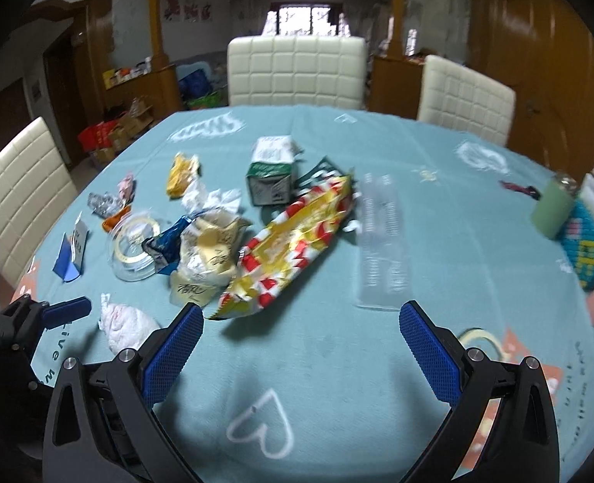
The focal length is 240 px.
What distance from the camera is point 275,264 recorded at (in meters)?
0.184

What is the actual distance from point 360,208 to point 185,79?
2748mm

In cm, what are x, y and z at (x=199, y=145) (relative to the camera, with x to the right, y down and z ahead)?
(-17.2, -16.8, 36.9)

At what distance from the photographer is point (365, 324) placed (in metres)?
0.165

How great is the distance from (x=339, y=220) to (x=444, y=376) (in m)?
0.178

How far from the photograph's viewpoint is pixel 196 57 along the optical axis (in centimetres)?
282.0

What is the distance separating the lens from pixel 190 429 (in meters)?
0.110

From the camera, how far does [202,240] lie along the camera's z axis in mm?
176

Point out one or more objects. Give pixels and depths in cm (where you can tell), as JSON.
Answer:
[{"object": "knitted box", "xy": [588, 251]}, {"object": "green cup", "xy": [553, 209]}, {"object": "clear plastic tray", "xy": [383, 244]}, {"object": "red-yellow foil wrapper", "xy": [298, 240], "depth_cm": 20.0}]

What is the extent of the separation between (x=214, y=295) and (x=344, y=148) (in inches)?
11.28

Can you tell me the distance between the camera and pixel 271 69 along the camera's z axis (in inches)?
21.10

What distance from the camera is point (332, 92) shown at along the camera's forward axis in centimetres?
56.0

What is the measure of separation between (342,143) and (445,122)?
0.493 metres

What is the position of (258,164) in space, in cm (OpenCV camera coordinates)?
(-4.1, -8.2, 24.0)

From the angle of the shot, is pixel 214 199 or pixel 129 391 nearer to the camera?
pixel 129 391

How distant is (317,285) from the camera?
19.0 centimetres

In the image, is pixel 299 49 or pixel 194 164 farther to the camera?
pixel 299 49
